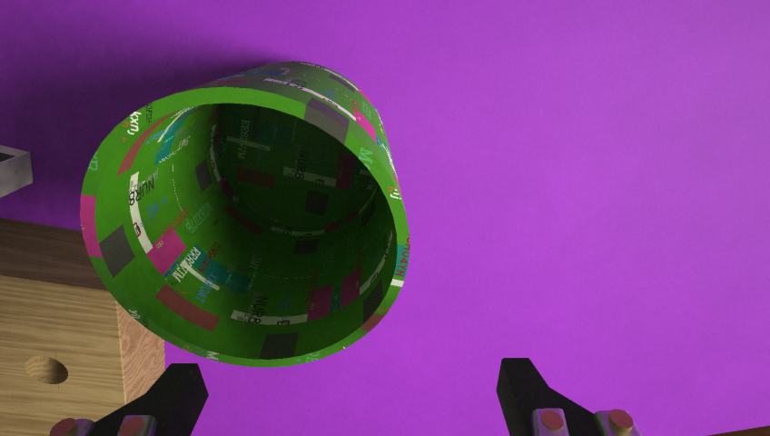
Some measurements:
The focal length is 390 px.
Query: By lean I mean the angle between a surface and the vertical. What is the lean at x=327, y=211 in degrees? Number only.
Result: 90
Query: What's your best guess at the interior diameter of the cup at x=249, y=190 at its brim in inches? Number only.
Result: 3.3
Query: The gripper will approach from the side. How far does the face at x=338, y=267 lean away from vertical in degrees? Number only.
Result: 1
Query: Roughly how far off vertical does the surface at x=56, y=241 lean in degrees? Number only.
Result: 0
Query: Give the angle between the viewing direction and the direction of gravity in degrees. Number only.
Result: 26
